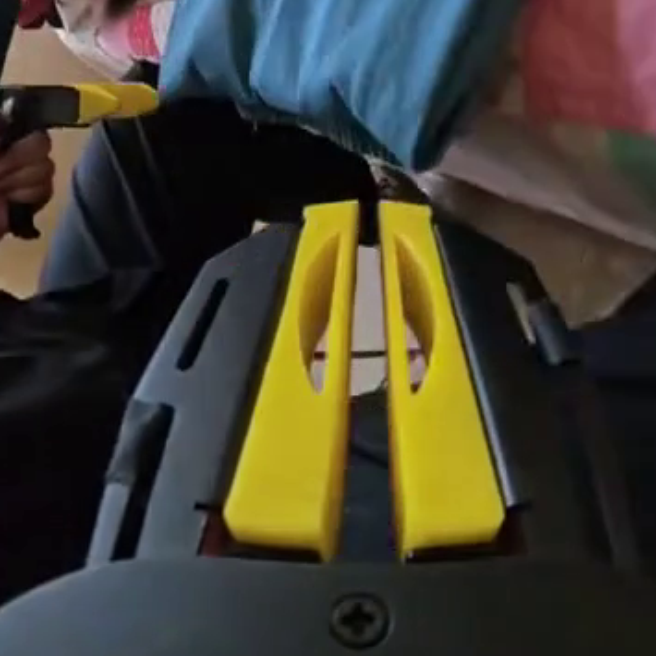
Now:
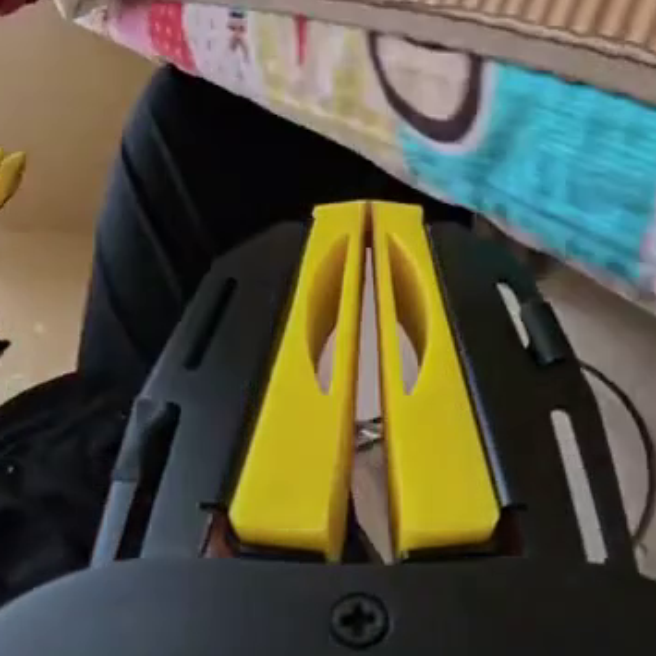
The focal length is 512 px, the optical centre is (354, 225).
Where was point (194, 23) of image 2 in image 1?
[160, 16]
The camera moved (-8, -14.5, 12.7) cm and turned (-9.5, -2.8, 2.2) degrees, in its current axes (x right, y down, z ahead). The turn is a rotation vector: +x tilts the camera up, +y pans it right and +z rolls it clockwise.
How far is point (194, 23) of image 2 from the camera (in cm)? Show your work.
Match in image 1: (160, 16)
Lens distortion: too large to triangulate
Depth by eye ≈ 30.7 cm
